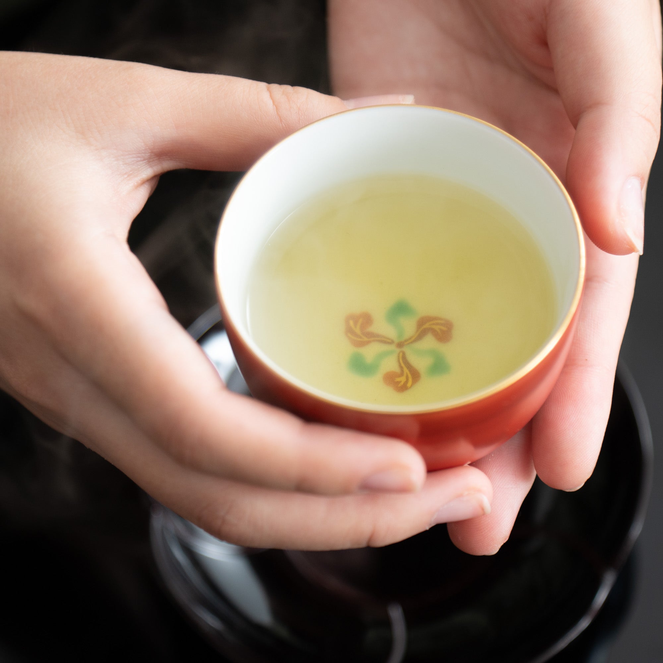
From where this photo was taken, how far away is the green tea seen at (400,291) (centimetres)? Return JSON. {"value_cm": 24}
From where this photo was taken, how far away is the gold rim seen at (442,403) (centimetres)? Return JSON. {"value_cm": 19}
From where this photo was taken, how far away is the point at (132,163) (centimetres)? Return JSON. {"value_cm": 24}
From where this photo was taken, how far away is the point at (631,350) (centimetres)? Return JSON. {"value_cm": 30}
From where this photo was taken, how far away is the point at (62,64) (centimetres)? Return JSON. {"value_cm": 24}
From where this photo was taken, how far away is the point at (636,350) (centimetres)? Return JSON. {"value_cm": 30}
